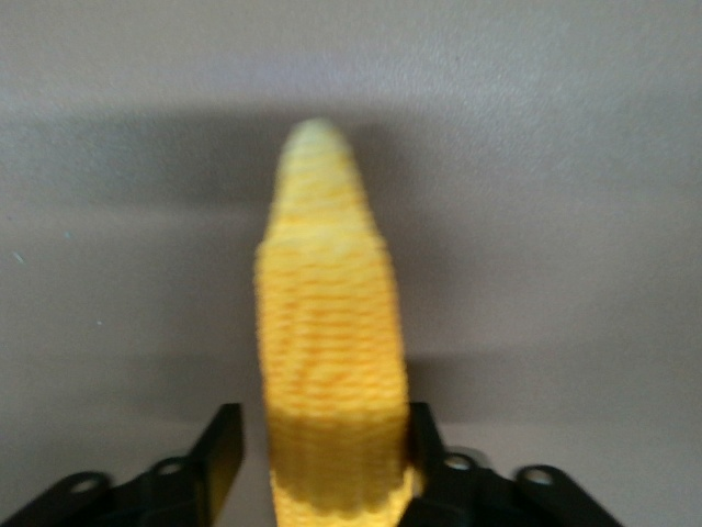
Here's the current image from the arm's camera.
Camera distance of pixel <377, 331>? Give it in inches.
Depth: 5.0 inches.
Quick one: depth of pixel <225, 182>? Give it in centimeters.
It's 14.0 centimeters away.
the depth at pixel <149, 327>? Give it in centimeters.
Looks like 15.6 centimeters.
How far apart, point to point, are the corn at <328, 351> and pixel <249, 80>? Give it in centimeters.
About 8.6 centimeters.
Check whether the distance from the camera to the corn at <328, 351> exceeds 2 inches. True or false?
True.
